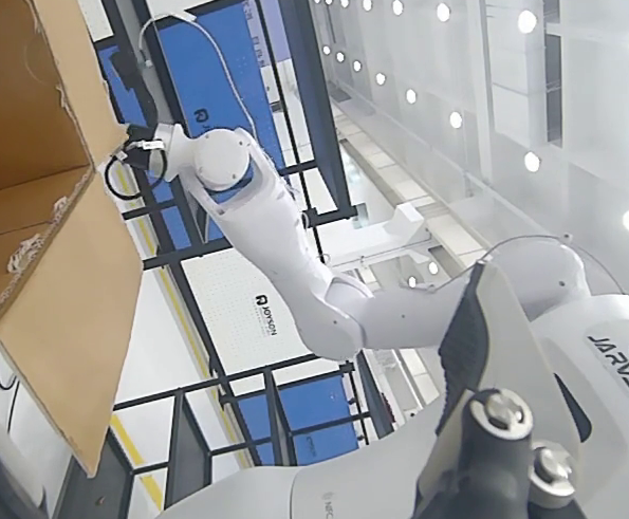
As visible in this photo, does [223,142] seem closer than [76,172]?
No

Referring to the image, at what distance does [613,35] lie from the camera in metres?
4.890

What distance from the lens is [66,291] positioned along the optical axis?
34.3cm

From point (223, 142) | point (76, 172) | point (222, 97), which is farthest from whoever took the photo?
point (222, 97)

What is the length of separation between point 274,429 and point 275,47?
89.00 inches

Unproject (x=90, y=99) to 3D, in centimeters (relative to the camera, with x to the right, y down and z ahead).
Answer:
(-25.1, -18.1, 53.5)

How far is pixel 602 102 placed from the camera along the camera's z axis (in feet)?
17.104

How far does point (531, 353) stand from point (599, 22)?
5.908 m

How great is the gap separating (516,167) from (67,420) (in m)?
6.599

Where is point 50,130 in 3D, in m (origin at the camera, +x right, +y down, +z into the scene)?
(-0.267, -0.132, 0.475)

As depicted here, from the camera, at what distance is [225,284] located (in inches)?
137.77

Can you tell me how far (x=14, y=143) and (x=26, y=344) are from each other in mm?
297

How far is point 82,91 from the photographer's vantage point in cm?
51.8

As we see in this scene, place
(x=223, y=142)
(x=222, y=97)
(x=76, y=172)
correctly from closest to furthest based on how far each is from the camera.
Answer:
(x=76, y=172) < (x=223, y=142) < (x=222, y=97)

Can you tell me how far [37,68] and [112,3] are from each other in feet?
1.686

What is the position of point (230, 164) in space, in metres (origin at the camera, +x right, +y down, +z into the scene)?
(-0.108, -0.124, 0.653)

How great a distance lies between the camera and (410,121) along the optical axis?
23.499 ft

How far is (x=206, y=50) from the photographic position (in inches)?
114.07

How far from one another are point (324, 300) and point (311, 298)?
0.063 feet

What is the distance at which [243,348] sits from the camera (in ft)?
12.385

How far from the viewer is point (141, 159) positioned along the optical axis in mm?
652

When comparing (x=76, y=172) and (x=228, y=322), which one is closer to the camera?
(x=76, y=172)
